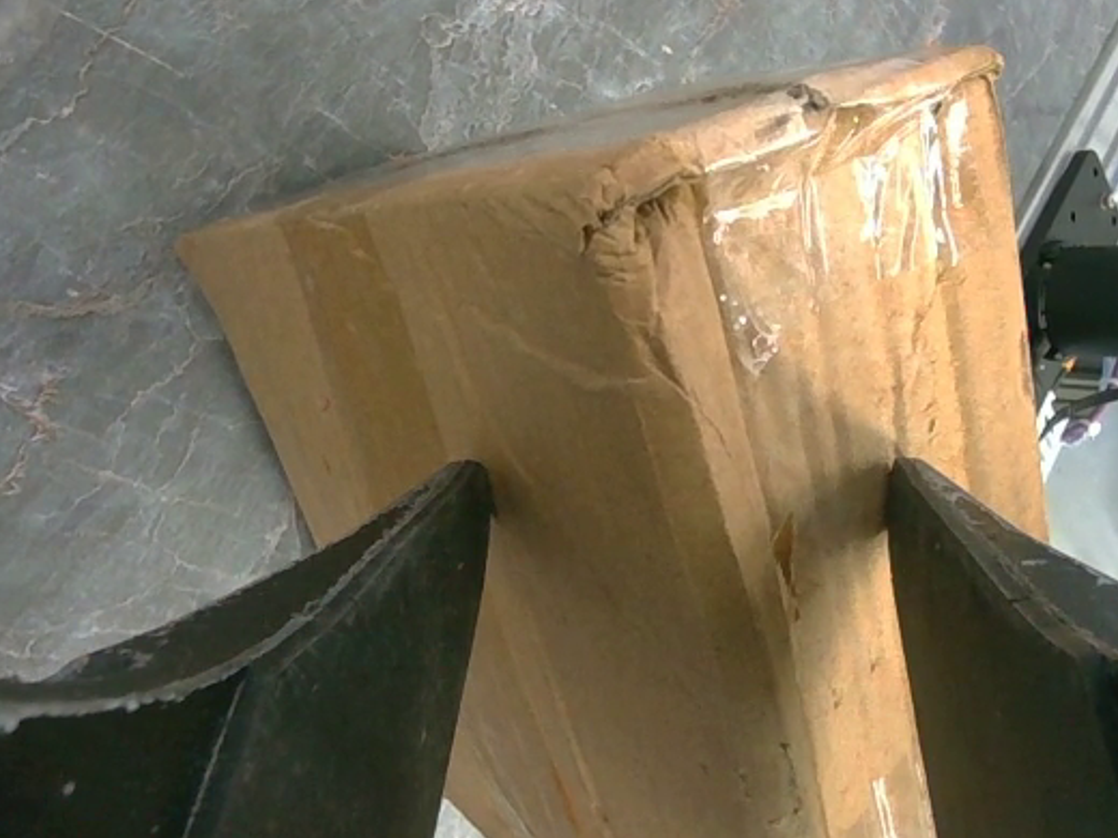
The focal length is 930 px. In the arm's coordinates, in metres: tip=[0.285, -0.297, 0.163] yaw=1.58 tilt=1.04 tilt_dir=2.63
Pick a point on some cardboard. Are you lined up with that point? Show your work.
Cardboard: pixel (663, 304)
Spot straight below the gripper: (682, 475)
Gap right in the picture ≈ -0.029 m
Gap up in the picture ≈ 0.027 m
Picture right, in the arm's axes = (cos(yaw), sin(yaw)) = (cos(1.58), sin(1.58)) = (-0.009, 1.000)
Picture up, in the arm's axes = (-sin(yaw), cos(yaw)) = (-1.000, -0.009)
Move = gap right × picture right + gap up × picture up = -0.029 × (-0.009, 1.000) + 0.027 × (-1.000, -0.009) = (-0.027, -0.029) m
Target = tip + move = (0.285, -0.297) + (-0.027, -0.029) = (0.258, -0.326) m
Length of the move = √((-0.027)² + (-0.029)²) = 0.040 m
Lined up (within 0.02 m)? 0.040 ≥ 0.02, so no
